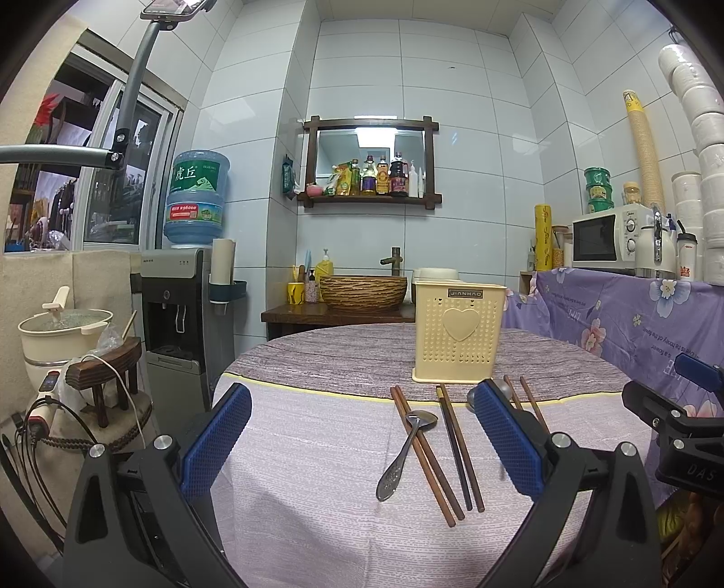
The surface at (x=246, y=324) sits 1.141 metres from the camera.
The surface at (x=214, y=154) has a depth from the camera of 0.882 metres.
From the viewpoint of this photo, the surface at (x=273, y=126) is 1.036 metres away.
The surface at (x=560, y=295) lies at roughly 1.013 metres from the camera.
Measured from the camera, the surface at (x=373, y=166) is 1.358 metres away.
